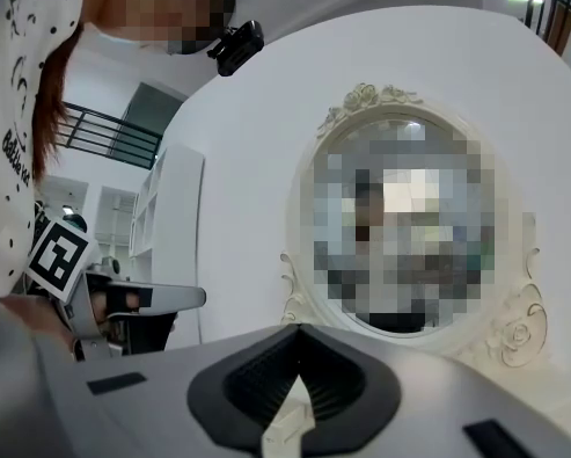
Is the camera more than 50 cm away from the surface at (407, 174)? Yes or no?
no
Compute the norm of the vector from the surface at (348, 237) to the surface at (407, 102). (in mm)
approximately 384 mm
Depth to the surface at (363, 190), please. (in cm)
approximately 43.1 cm
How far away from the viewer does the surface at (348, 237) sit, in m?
approximately 0.434 m
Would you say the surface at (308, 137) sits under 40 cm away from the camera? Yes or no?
no
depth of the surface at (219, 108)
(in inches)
approximately 45.1 in
